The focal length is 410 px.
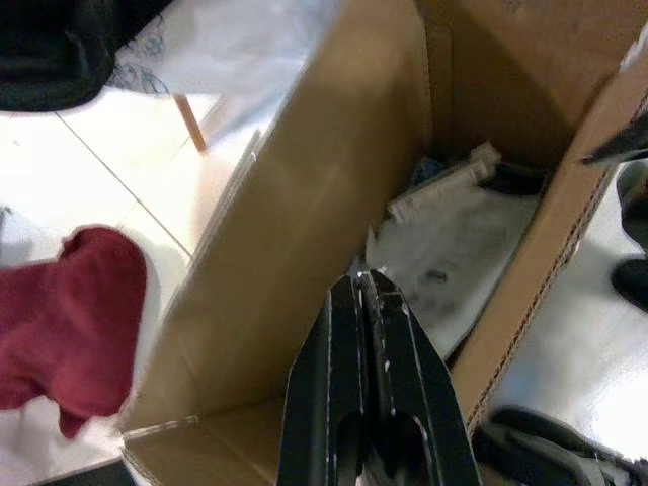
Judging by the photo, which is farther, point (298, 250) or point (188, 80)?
point (188, 80)

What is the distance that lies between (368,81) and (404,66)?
0.212ft

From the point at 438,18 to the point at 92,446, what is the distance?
0.906 metres

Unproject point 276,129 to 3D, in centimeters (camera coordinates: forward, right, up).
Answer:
(29.9, -3.9, 8.2)

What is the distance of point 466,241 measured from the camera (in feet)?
1.703

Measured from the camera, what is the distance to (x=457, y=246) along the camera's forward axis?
519 mm

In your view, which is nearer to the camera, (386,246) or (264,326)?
(264,326)

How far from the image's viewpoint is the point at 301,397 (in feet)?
0.220

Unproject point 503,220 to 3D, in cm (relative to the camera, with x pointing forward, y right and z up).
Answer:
(51.2, 21.6, 2.6)

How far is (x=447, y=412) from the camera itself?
0.064m

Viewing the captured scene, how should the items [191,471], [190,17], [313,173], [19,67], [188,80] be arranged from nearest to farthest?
1. [191,471]
2. [313,173]
3. [19,67]
4. [190,17]
5. [188,80]

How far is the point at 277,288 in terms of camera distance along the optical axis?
38.3 cm

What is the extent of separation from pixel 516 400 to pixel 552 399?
0.046 metres

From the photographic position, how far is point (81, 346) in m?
0.711

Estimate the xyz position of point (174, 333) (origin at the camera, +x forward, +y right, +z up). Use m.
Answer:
(0.293, -0.112, -0.066)

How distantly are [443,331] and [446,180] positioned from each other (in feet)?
0.675

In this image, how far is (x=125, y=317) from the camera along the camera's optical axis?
2.533 ft

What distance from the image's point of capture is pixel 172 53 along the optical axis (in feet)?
1.739

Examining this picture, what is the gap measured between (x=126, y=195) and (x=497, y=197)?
77.5 cm

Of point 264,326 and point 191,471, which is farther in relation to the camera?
point 264,326

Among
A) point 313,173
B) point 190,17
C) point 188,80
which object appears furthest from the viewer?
point 188,80

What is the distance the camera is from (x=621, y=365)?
0.555 m

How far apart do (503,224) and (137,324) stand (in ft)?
2.257
